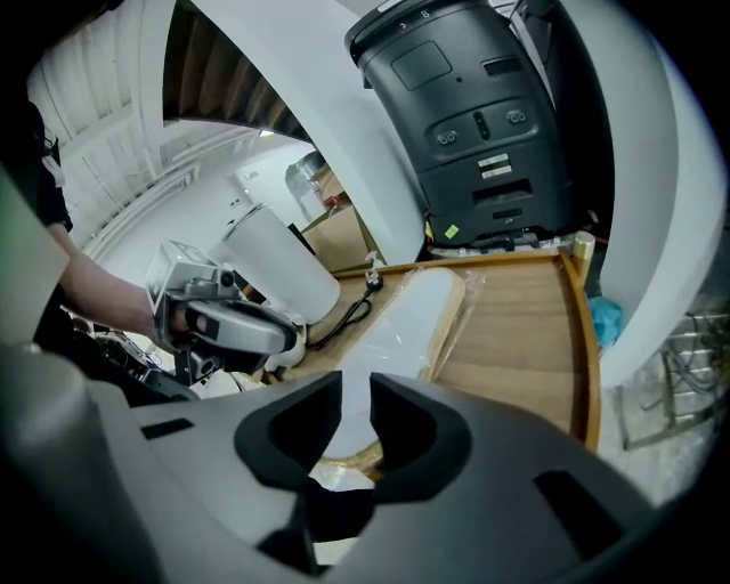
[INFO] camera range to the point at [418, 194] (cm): 88.0
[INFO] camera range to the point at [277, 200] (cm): 294.2
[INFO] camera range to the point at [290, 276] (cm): 32.5
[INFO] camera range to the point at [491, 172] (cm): 40.2
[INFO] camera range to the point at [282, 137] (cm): 278.8
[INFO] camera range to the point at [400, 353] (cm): 17.1
